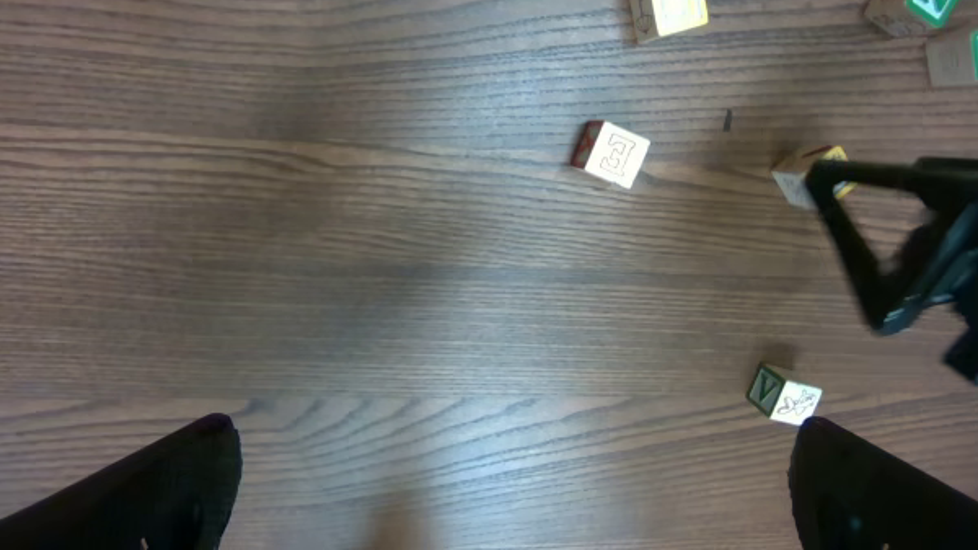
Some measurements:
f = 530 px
Prompt: Which direction, left or right, aligns the end effector with the small yellow-and-cream wooden letter cube @ (670, 8)?
Response: Right

Prompt: Would a 10 cm advance of the TCP along its approach vector fall short of the small yellow-and-cream wooden letter cube @ (670, 8)? Answer yes or no.
Response: Yes

Prompt: up or down, end-effector frame, gripper line to the small yellow-and-cream wooden letter cube @ (670, 8), how far
Response: 6.7 cm up

